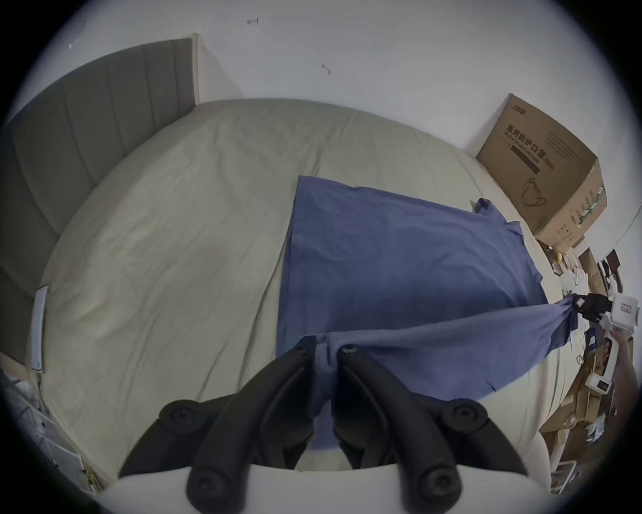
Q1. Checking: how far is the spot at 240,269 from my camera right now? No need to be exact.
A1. ~20 cm.

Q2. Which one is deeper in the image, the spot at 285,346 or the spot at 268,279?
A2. The spot at 268,279.

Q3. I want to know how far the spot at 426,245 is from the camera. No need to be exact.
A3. ~26 cm.

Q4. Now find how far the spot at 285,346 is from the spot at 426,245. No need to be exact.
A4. ~24 cm.

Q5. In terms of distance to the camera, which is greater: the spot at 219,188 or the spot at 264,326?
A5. The spot at 219,188.

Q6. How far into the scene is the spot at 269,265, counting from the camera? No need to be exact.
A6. ~21 cm.

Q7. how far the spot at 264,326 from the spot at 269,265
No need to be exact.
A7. ~7 cm.

